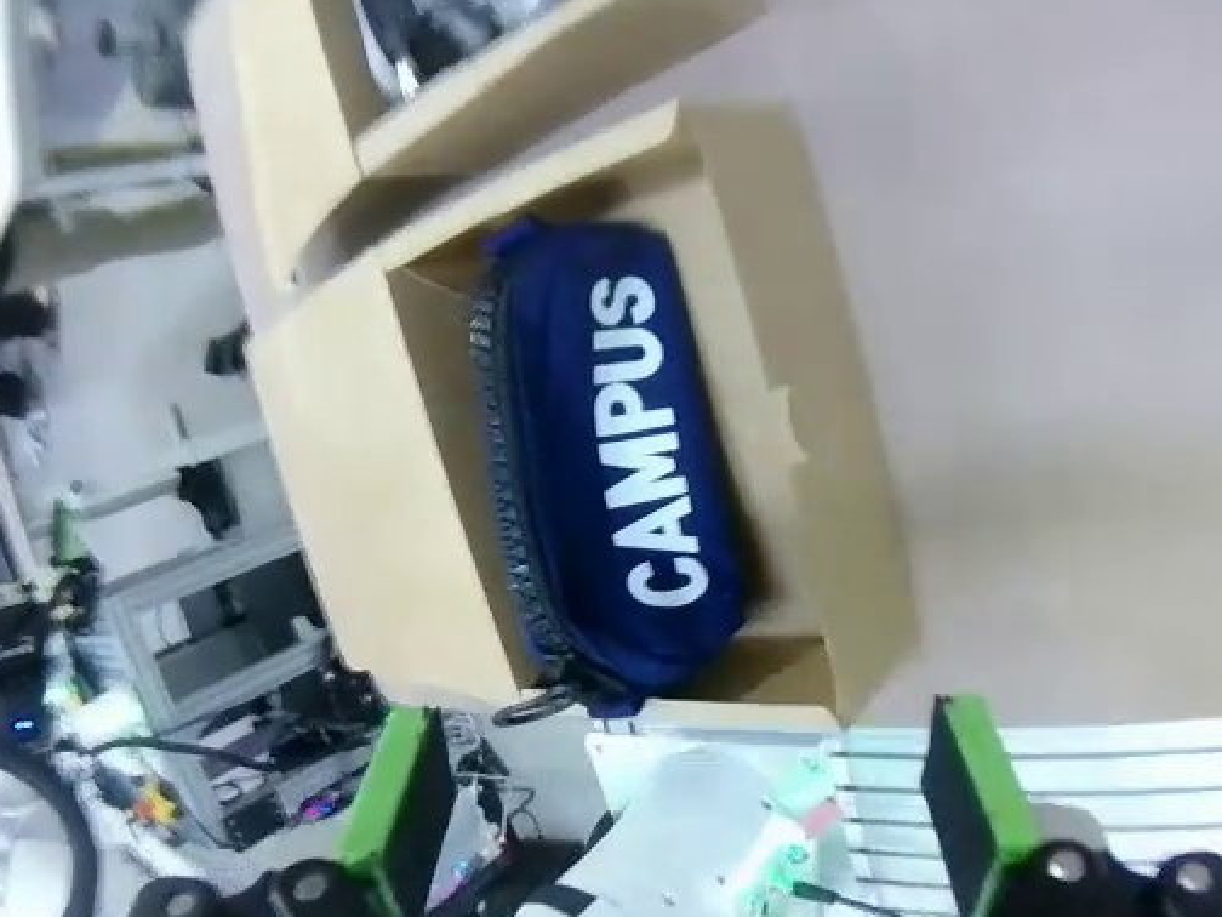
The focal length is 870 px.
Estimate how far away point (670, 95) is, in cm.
36.9
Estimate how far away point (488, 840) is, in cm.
231.1
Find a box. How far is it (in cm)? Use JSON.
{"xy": [364, 377], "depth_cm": 43.4}
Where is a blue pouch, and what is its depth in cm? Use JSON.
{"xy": [602, 445], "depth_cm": 38.2}
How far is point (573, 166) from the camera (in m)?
0.306
